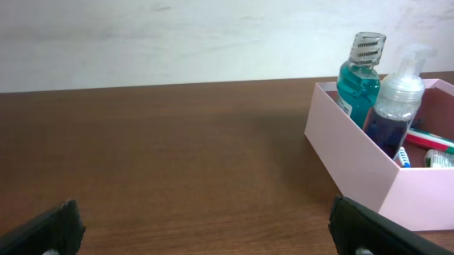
In this image, is the teal bottle at column 358, row 84 less than 50 centimetres from the tips of the fingers?
=> yes
